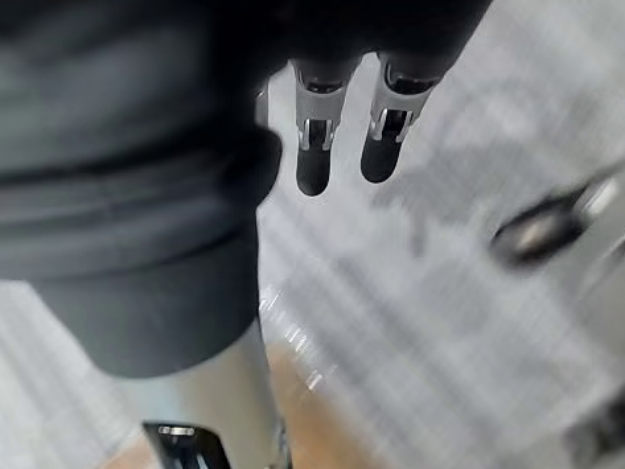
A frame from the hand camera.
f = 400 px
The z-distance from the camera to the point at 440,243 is 534 mm.
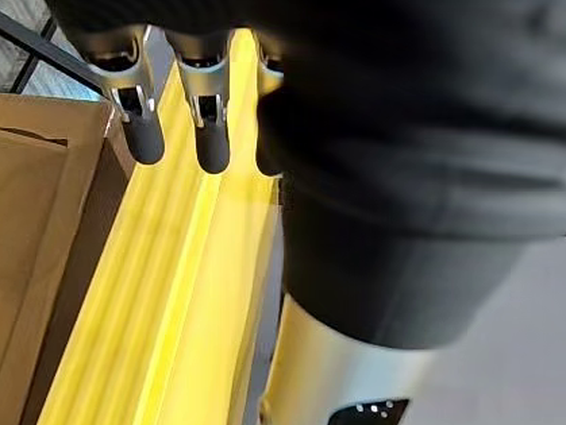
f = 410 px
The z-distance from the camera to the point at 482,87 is 51 mm.
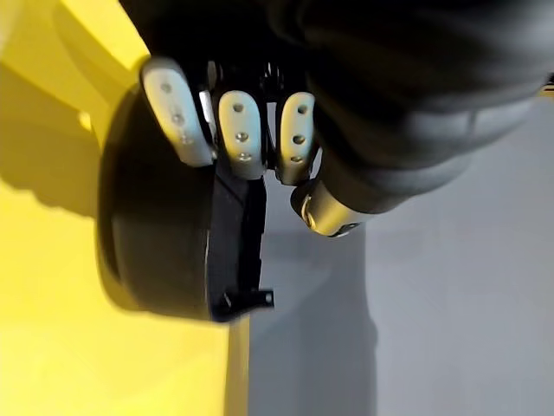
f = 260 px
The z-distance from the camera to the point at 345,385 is 649 mm.
